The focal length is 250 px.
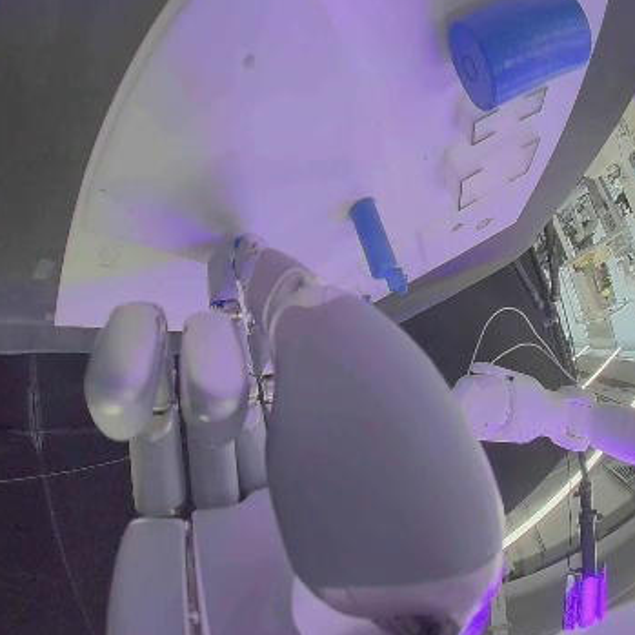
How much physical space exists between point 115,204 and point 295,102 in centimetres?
8.9

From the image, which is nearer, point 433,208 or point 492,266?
point 433,208

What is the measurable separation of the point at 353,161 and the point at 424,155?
0.05 m

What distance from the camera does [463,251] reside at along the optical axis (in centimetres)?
33.9

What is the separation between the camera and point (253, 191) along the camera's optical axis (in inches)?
4.80

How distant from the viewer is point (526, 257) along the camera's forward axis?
638 millimetres

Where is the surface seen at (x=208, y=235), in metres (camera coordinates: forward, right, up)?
(0.135, -0.065, 0.039)

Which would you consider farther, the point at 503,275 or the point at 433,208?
the point at 503,275

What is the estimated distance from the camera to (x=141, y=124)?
6.7cm

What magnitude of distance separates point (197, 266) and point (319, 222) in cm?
8.7

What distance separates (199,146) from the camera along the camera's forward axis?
3.43 inches

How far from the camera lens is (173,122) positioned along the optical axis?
0.241ft

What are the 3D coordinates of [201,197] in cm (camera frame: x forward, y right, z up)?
(11.0, -5.8, 4.9)

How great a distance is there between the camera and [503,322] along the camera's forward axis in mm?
642

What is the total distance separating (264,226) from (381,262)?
0.241ft

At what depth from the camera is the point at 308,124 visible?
0.10 m

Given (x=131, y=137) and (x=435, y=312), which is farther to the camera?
(x=435, y=312)

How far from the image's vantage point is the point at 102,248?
10.2 centimetres

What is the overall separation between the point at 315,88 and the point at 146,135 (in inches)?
2.69

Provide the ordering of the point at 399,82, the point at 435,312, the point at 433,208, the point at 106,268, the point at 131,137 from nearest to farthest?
the point at 131,137, the point at 399,82, the point at 106,268, the point at 433,208, the point at 435,312

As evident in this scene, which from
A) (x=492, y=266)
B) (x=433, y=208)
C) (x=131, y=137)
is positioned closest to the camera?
(x=131, y=137)

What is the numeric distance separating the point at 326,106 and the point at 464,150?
0.10 m

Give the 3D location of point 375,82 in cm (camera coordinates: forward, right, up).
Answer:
(8.8, 2.5, 8.3)
